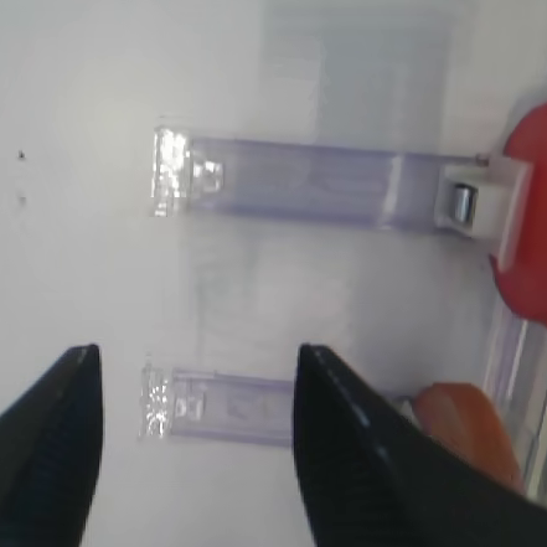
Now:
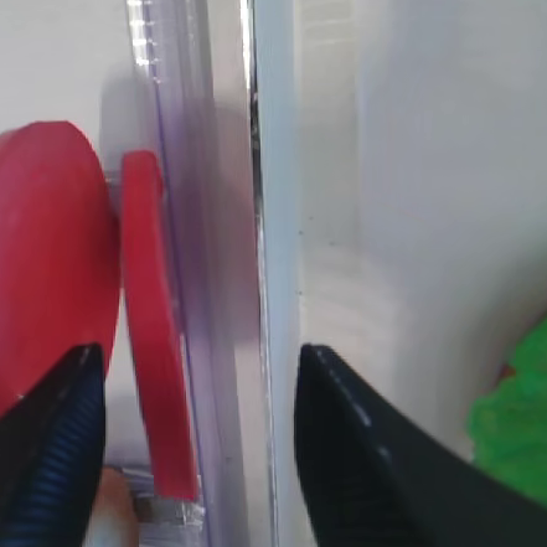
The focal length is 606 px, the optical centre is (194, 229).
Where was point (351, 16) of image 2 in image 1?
out of view
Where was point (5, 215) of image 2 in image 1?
out of view
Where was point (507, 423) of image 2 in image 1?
out of view
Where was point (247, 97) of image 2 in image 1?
out of view
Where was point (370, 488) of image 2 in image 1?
on the gripper
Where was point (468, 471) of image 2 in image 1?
on the gripper
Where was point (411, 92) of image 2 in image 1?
out of view
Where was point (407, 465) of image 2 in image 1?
on the gripper
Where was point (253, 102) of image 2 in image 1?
out of view
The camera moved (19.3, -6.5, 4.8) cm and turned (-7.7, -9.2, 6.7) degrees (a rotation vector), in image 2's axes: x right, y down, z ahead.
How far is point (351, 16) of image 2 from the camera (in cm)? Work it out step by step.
In image 1: out of view, so can't triangulate
Estimated depth ≈ 15.8 cm
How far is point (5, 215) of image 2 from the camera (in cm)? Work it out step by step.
In image 1: out of view, so can't triangulate
Estimated depth ≈ 12.2 cm
